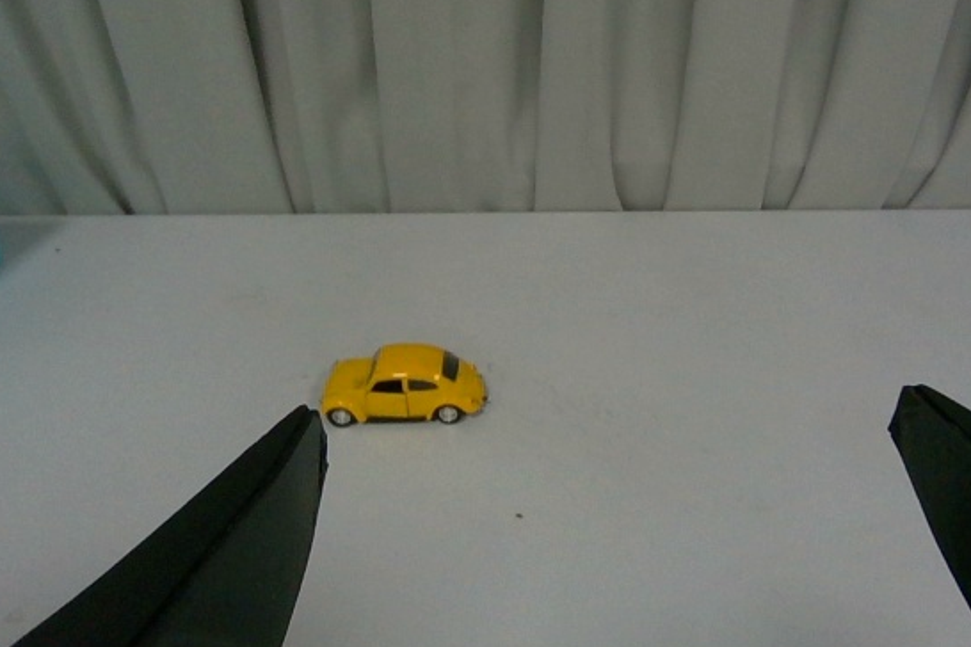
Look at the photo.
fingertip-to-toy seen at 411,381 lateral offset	left: 7.6 centimeters
